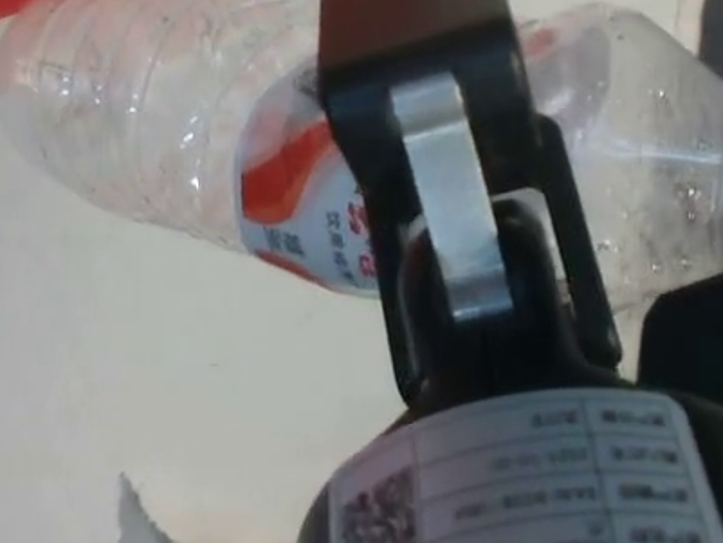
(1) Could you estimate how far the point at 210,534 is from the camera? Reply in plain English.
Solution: It's 823 mm away.
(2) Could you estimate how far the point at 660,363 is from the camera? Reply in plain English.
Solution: It's 932 mm away.
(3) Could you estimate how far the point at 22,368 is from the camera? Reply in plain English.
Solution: It's 632 mm away.
